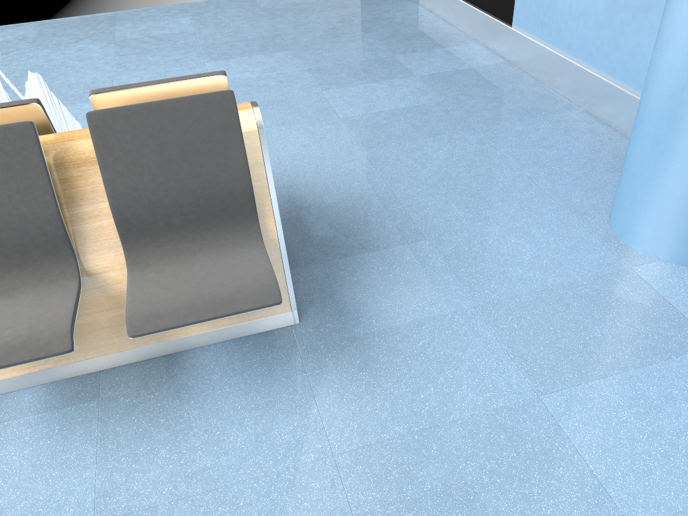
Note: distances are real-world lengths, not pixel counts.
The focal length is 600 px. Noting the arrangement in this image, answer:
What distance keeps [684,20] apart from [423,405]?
1.66 meters

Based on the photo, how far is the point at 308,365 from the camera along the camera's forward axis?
222 centimetres

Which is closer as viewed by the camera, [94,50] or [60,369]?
[60,369]

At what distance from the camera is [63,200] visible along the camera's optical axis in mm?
2061

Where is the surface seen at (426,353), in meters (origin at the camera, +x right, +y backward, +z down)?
(0.31, -2.24, 0.36)

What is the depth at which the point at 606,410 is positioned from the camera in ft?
6.54

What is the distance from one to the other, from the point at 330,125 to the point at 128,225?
2042 mm

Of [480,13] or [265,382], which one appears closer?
[265,382]

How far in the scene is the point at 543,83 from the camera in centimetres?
424

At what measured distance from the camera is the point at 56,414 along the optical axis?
6.88 ft

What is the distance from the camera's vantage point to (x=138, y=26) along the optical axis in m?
5.88

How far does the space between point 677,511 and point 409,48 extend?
412 centimetres

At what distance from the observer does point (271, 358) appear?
2.26 meters

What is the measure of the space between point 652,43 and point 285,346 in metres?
2.60

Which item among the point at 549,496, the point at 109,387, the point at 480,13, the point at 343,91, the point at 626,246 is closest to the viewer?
the point at 549,496

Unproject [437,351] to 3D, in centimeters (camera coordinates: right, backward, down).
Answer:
(35, -224, 35)

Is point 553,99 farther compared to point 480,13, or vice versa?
point 480,13

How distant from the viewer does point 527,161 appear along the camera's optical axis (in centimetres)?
336

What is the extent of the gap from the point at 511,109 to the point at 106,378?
9.79 ft

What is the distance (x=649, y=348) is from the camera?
86.7 inches

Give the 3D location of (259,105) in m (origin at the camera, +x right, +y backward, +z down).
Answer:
(-0.59, -4.18, -1.07)

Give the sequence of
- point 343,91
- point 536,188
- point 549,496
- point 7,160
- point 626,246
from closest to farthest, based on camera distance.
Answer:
point 549,496
point 7,160
point 626,246
point 536,188
point 343,91

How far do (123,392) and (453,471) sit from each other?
3.92 ft
